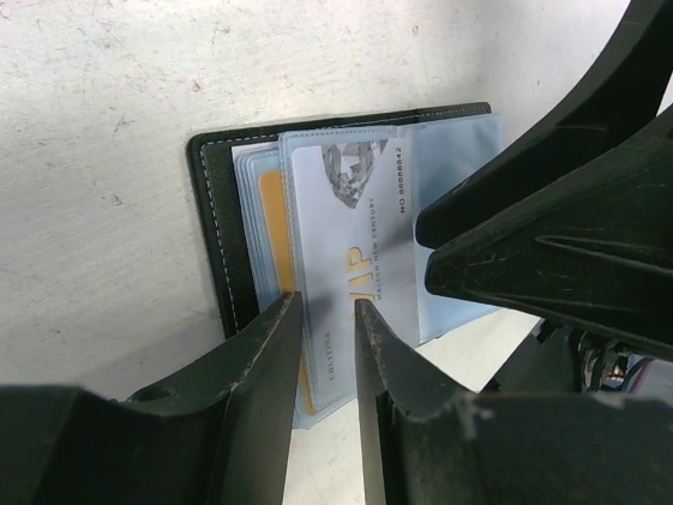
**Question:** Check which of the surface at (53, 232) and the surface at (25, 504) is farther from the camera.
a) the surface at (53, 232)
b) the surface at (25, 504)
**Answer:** a)

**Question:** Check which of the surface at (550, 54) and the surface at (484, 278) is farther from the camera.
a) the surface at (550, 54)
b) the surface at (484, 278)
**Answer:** a)

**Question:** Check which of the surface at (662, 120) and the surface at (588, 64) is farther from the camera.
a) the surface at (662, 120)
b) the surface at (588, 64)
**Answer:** b)

